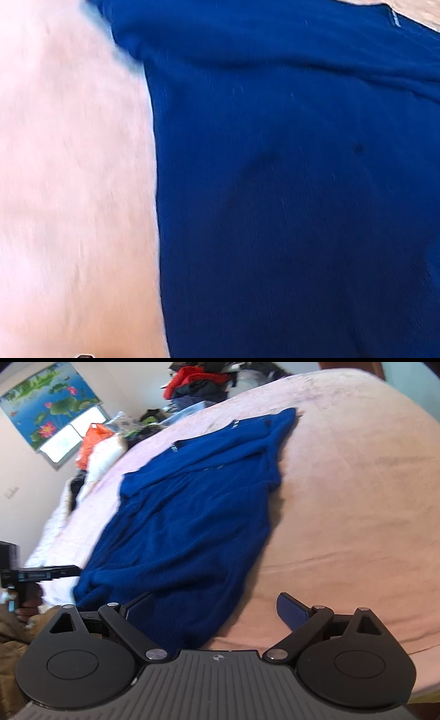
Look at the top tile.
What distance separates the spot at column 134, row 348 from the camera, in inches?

~6.2 in

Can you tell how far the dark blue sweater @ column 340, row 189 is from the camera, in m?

~0.236 m

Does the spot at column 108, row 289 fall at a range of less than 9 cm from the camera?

No

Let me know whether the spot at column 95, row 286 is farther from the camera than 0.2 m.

No

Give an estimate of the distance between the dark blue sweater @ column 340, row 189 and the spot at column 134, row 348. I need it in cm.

~13.6 cm

